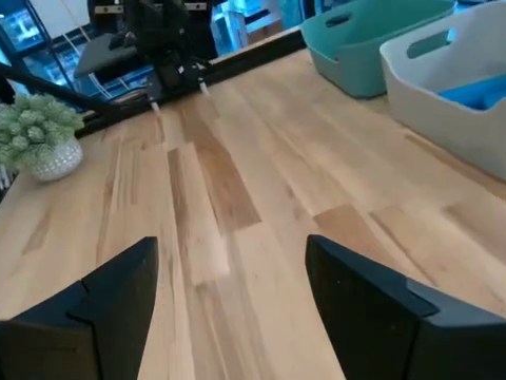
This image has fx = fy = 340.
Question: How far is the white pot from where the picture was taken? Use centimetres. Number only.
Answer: 56.3

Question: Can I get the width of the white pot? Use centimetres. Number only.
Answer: 4.3

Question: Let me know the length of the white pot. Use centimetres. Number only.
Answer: 8.7

